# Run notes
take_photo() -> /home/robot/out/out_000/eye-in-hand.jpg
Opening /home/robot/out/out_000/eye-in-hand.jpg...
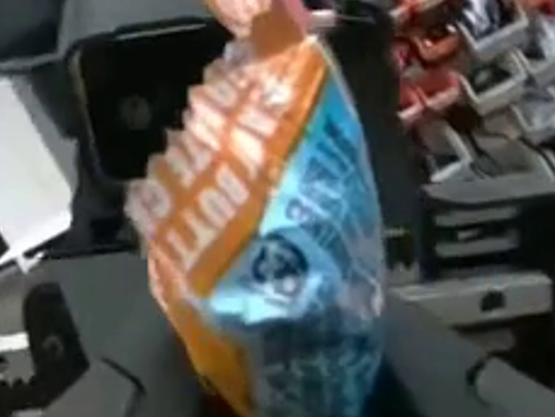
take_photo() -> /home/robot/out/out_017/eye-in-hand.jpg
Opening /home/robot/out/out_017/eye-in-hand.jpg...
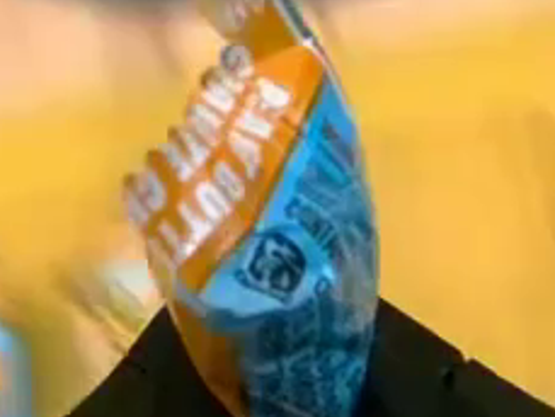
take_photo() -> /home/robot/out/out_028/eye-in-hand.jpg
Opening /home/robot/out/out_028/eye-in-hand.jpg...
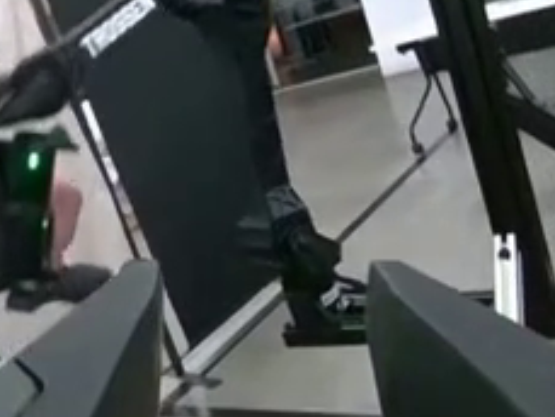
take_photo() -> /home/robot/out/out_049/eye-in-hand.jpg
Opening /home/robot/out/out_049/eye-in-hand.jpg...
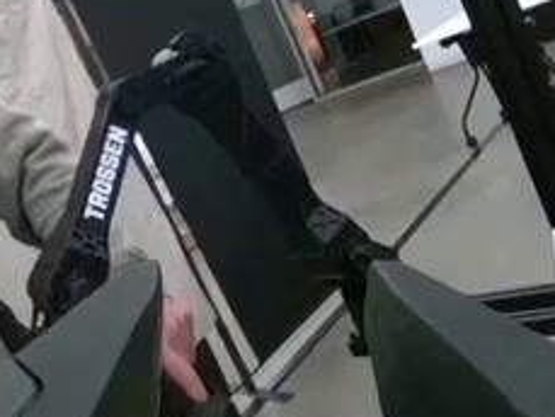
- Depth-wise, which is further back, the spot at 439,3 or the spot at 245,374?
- the spot at 439,3
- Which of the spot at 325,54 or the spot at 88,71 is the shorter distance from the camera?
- the spot at 88,71
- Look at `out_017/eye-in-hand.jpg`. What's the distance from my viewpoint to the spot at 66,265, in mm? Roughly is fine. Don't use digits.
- two hundred thirty-seven millimetres
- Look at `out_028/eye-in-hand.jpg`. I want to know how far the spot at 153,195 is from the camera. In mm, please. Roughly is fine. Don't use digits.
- two thousand nine hundred eighty-one millimetres
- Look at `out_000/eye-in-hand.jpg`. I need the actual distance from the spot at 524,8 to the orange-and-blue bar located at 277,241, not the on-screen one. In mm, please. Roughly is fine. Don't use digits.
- two thousand two hundred thirty-three millimetres
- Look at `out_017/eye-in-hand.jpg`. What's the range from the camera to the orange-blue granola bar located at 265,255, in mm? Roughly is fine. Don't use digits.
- sixty-five millimetres
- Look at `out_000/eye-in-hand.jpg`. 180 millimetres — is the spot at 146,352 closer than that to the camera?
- yes
